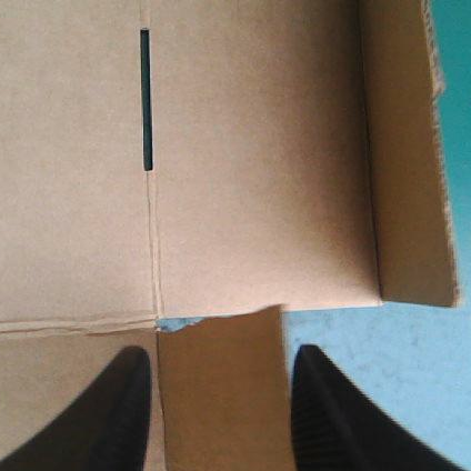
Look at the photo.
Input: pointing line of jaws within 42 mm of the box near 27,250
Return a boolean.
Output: False
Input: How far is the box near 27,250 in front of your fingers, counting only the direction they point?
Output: 88 mm
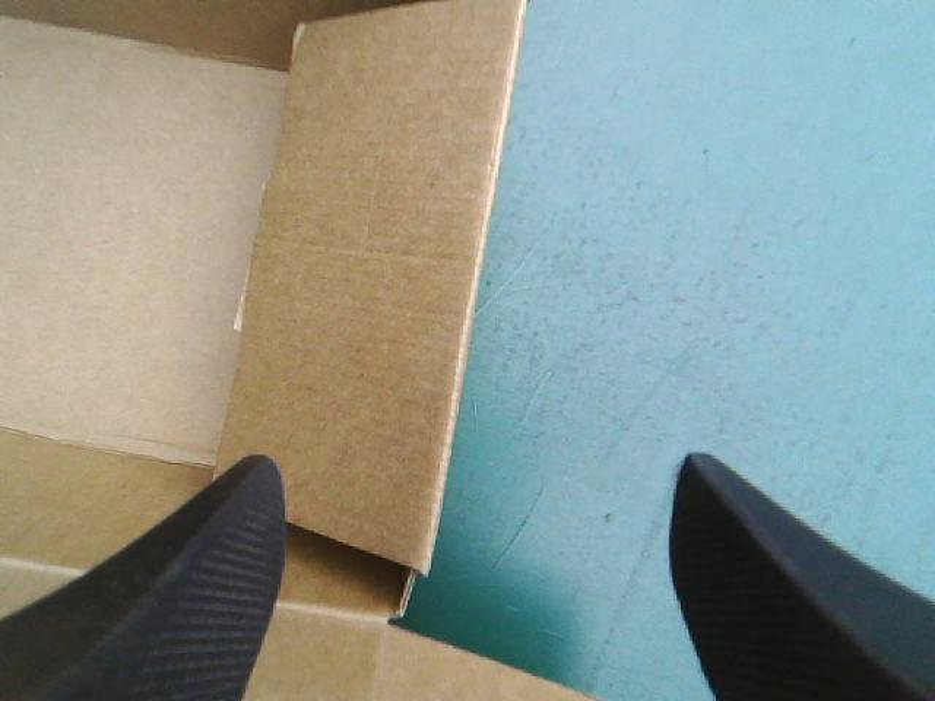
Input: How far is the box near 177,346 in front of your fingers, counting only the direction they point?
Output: 188 mm
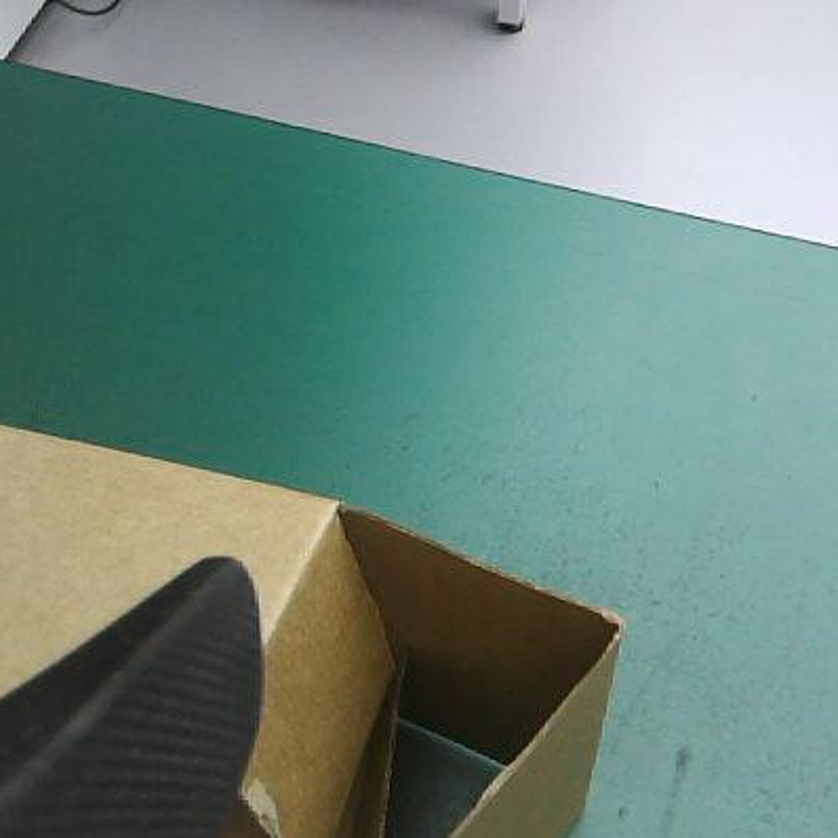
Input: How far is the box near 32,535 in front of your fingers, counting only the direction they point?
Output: 184 mm
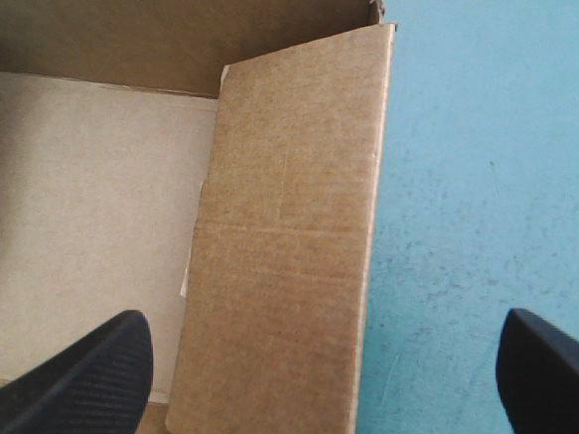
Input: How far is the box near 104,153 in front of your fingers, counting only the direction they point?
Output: 191 mm
